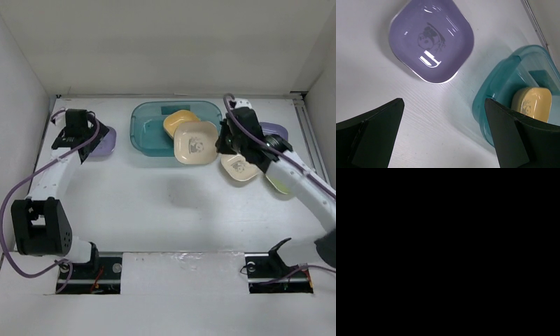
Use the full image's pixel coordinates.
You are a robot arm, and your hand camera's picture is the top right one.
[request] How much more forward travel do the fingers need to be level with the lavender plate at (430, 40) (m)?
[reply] 0.160 m
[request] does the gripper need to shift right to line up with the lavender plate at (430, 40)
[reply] No
